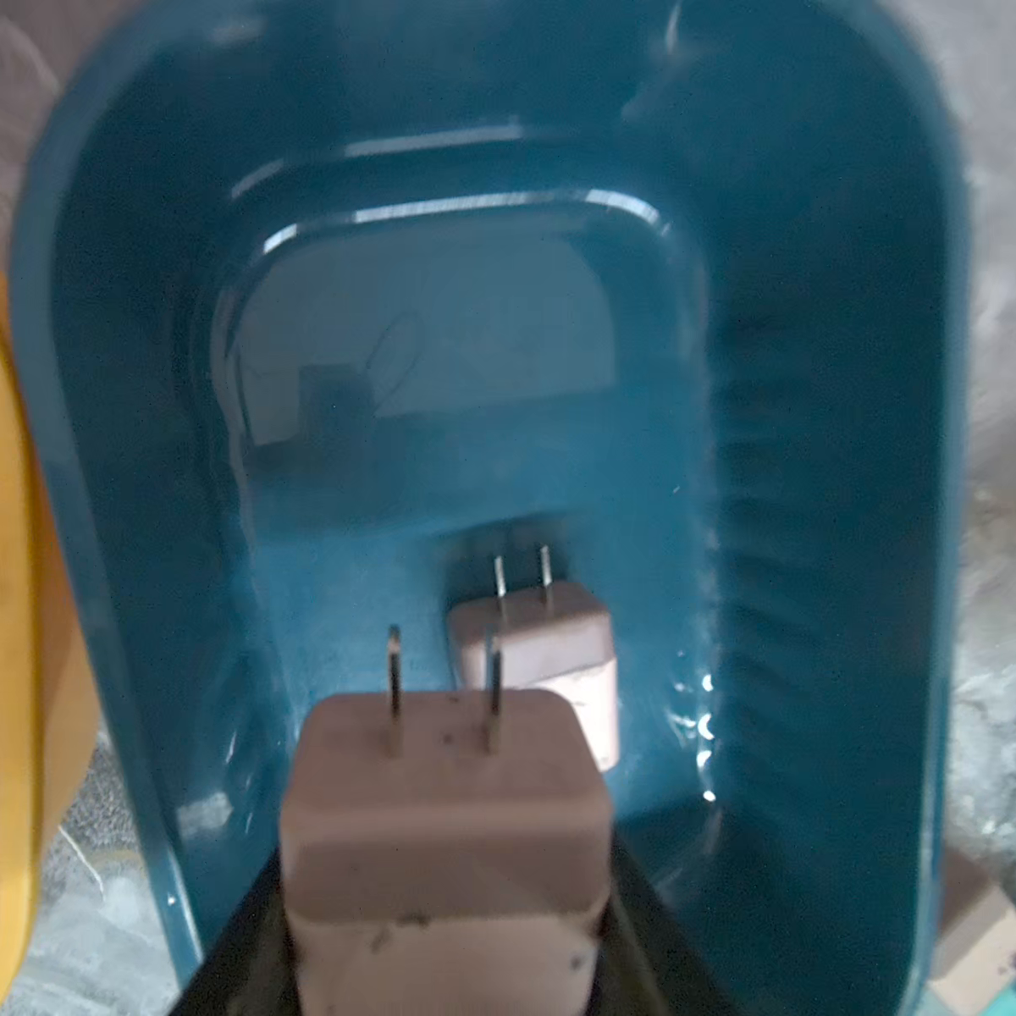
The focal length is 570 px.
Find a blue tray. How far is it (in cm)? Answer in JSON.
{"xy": [467, 280], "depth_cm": 15.4}
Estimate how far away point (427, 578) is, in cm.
16.5
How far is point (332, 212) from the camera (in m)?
0.143
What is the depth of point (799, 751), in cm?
15.8
